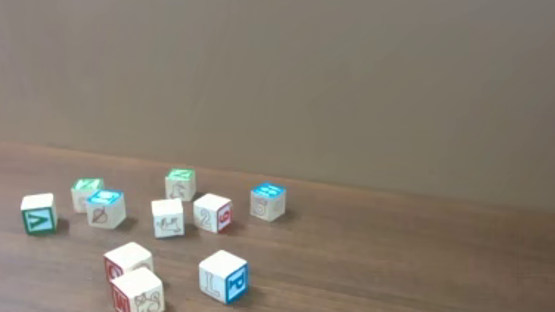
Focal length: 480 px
The spot at pixel (11, 302) — depth? Use mm.
386mm
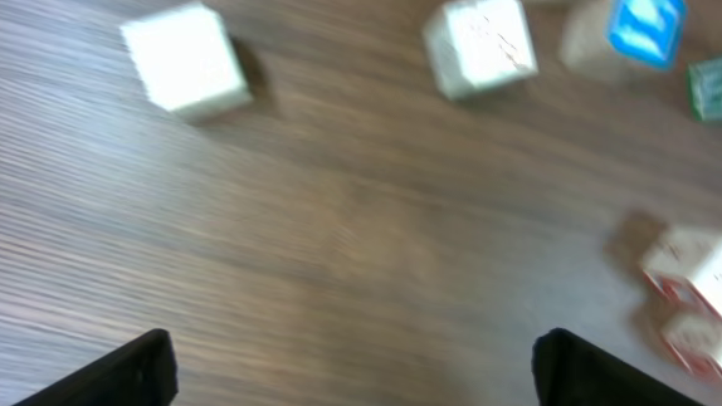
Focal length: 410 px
The spot at pixel (301, 117) — depth? Use mm.
183mm
